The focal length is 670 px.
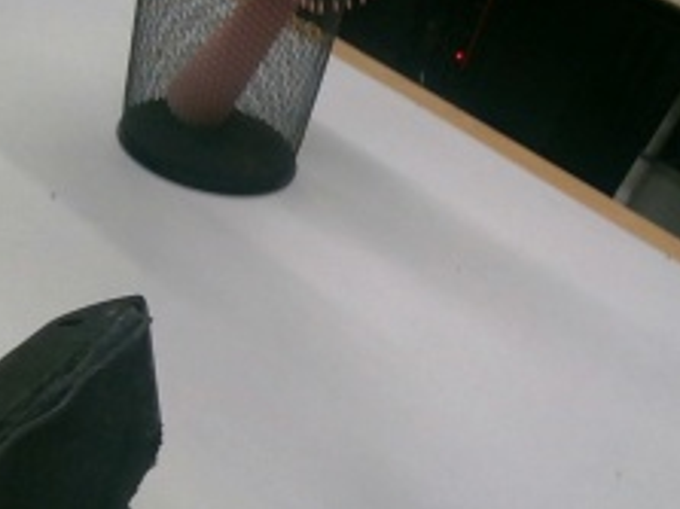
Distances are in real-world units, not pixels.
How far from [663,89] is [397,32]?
0.681 metres

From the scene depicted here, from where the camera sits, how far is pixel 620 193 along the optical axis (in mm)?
1653

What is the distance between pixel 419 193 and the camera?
36.1cm

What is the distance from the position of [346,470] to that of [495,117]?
185.1 centimetres

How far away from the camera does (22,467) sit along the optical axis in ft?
0.206

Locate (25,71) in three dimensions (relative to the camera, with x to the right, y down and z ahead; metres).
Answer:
(-0.150, -0.088, 0.336)

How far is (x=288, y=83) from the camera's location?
28.1 cm

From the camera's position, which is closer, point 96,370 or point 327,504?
point 96,370

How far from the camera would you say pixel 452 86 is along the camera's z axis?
6.711 ft

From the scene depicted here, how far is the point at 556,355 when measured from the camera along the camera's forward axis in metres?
0.273

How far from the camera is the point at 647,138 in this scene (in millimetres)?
1598

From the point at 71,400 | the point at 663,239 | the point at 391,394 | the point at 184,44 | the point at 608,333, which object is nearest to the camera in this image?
the point at 71,400

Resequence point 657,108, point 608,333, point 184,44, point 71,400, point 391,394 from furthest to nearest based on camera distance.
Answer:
point 657,108
point 608,333
point 184,44
point 391,394
point 71,400

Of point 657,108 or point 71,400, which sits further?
point 657,108

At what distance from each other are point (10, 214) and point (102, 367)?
0.633ft

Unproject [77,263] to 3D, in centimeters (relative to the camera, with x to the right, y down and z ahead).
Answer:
(-8.8, 0.3, 23.4)

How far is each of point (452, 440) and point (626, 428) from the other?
0.081 metres

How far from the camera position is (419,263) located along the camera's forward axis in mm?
300

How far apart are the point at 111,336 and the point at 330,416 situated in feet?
0.451

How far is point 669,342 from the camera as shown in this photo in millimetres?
311

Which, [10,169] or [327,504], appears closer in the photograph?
[327,504]

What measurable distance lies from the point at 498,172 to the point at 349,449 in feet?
0.878

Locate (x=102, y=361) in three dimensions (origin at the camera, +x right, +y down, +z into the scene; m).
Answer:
(-0.026, 0.012, 0.077)
